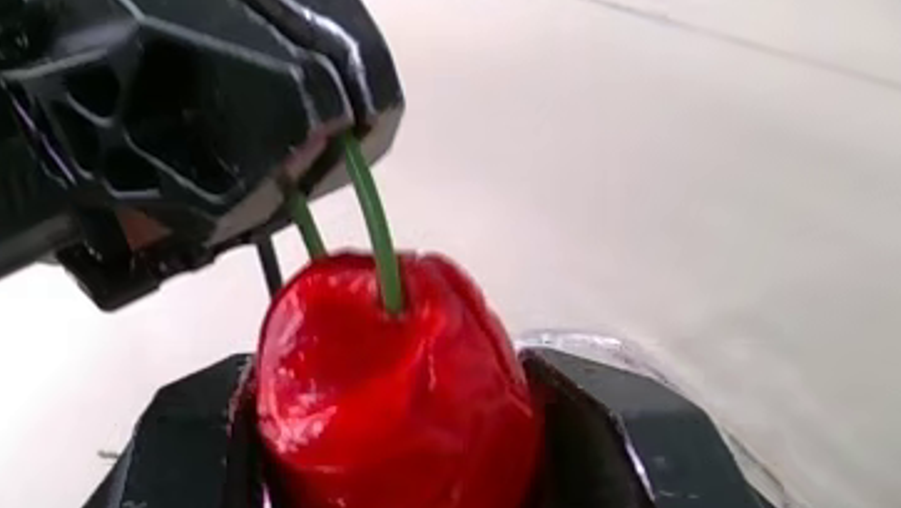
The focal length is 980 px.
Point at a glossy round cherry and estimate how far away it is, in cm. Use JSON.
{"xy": [394, 454], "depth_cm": 7.7}
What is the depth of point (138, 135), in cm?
10.3
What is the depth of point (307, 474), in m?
0.078
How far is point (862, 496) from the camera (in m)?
0.256
